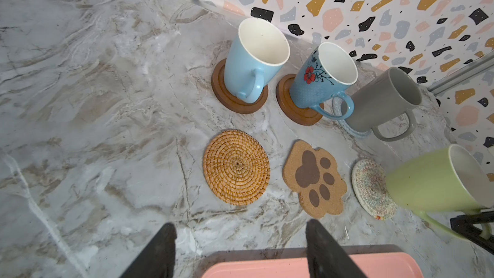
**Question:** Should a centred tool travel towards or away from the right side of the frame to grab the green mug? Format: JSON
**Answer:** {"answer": "towards"}

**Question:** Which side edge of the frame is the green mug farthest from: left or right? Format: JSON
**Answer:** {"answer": "left"}

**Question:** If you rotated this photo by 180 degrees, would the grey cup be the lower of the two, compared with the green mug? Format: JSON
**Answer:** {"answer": "yes"}

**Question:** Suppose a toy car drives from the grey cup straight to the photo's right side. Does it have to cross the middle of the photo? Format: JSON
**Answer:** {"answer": "no"}

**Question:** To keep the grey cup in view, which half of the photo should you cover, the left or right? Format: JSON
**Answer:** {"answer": "left"}

